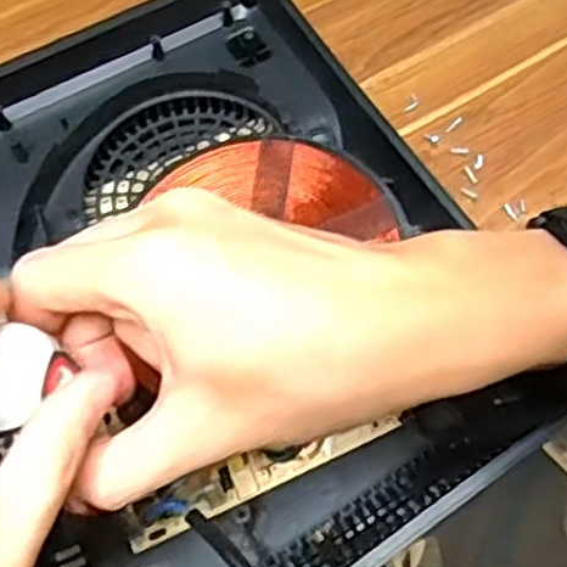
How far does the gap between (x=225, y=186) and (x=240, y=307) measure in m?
0.211

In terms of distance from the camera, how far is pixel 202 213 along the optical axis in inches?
9.83

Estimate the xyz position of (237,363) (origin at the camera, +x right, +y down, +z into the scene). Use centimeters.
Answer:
(-1.2, 2.2, 24.5)

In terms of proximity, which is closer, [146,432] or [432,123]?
[146,432]

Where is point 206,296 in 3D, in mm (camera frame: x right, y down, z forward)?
(-22, 3, 243)

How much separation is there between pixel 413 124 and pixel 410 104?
16mm

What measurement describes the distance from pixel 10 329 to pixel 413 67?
1.219ft

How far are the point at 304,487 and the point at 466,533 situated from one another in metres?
0.243

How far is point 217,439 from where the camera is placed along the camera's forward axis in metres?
0.254

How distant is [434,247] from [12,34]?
0.410 metres

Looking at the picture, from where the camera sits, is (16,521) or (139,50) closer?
(16,521)

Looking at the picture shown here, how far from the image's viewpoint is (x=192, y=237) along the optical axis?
0.797ft

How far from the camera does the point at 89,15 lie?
0.573 m

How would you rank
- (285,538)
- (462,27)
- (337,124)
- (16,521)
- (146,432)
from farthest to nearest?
(462,27) → (337,124) → (285,538) → (146,432) → (16,521)

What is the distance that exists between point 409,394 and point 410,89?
0.330 metres

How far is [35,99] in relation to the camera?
0.506 metres

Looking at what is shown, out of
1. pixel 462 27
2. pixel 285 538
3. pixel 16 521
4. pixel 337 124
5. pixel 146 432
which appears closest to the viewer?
pixel 16 521

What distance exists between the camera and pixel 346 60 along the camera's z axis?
21.68 inches

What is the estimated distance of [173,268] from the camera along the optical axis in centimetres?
24.1

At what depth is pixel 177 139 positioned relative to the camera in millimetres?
510

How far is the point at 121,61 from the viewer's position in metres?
0.514

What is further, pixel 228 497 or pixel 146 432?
pixel 228 497

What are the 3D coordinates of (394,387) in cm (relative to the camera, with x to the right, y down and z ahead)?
(3.4, 3.0, 25.1)
